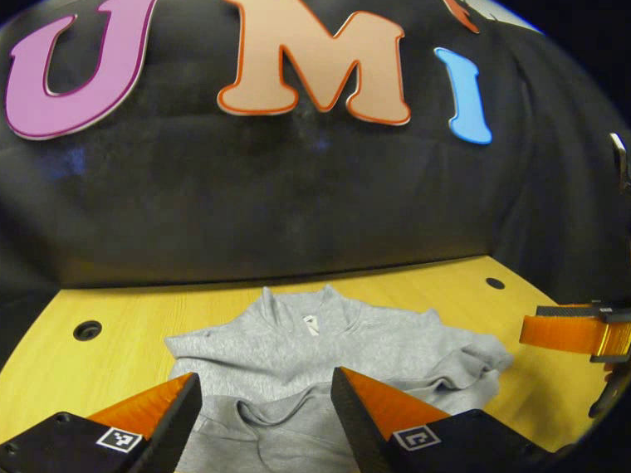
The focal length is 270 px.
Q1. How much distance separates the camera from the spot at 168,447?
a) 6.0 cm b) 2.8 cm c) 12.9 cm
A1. a

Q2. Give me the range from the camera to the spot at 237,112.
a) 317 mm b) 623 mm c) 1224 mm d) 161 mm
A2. a

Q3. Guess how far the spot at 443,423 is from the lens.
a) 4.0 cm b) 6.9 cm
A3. b

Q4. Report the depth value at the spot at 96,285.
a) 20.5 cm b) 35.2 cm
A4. b

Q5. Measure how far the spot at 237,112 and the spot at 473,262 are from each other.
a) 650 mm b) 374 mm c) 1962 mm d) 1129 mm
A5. a

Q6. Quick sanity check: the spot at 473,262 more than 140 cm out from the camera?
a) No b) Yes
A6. a

